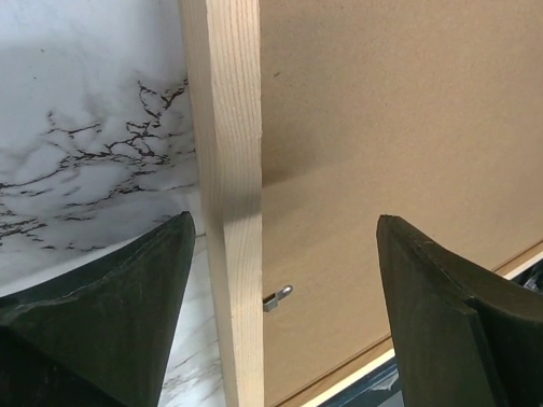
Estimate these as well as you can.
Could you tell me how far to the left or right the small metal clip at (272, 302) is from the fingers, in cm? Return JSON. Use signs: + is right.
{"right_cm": -1.1}
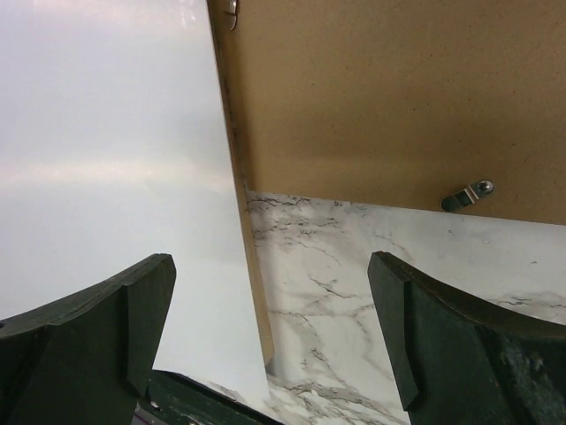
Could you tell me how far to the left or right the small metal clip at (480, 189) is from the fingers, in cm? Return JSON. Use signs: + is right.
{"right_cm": 9.1}
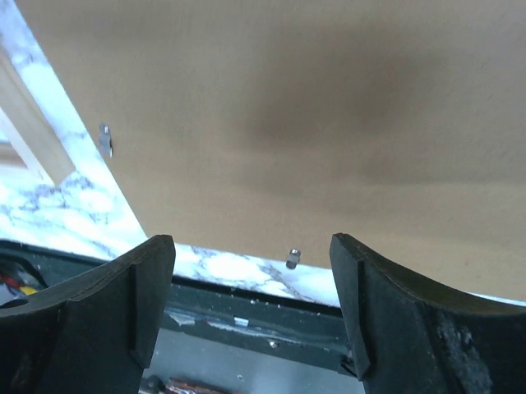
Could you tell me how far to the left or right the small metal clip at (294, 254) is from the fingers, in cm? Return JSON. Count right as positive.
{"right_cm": 2.7}
